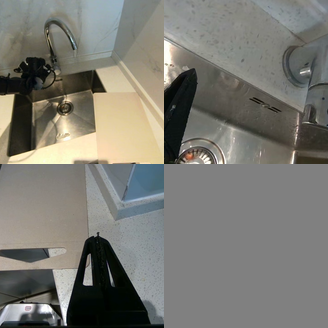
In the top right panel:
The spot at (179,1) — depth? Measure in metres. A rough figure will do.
0.18 metres
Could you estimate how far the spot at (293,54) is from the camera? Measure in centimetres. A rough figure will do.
23 centimetres
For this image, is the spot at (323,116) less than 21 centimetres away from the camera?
yes
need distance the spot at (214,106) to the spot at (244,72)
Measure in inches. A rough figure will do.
6 inches
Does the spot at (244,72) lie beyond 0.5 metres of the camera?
no
